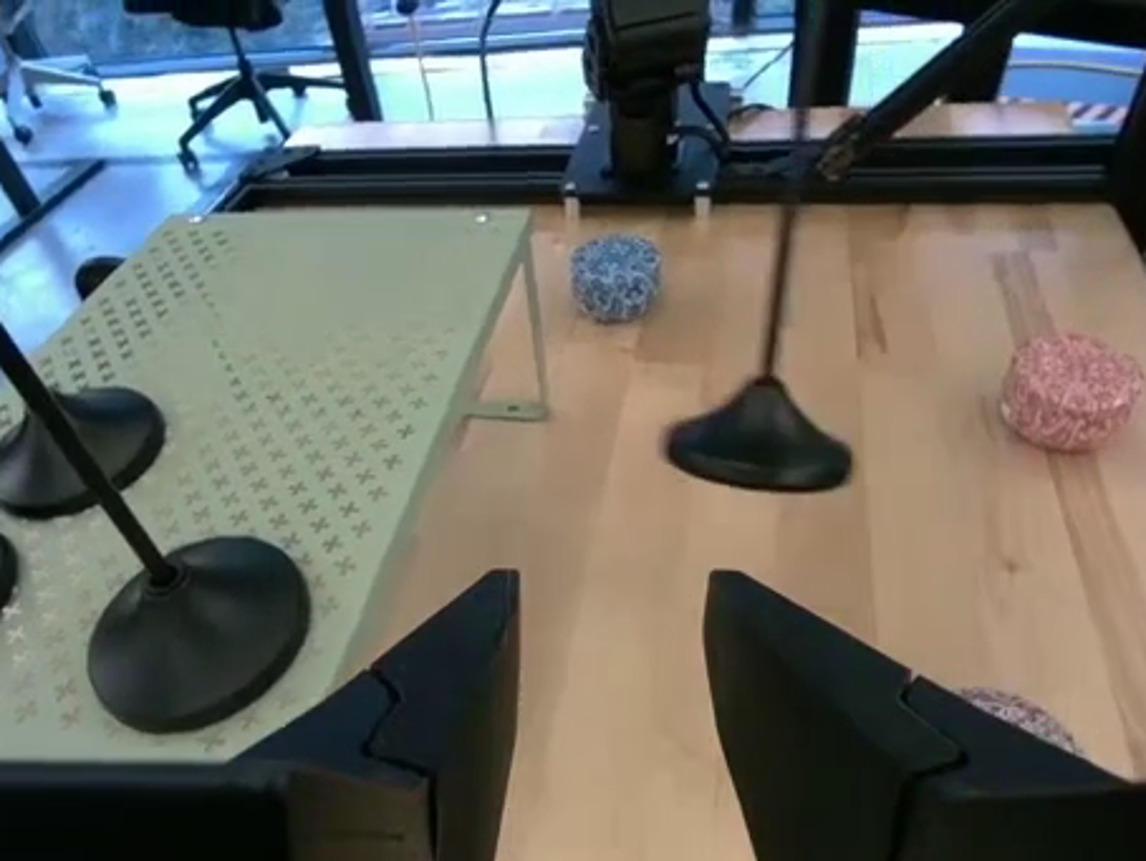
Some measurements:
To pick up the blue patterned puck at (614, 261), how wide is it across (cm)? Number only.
5.9
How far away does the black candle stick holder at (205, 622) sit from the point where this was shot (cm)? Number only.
24.2
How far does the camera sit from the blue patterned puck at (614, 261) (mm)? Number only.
564
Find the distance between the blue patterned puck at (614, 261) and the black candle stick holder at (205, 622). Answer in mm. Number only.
402
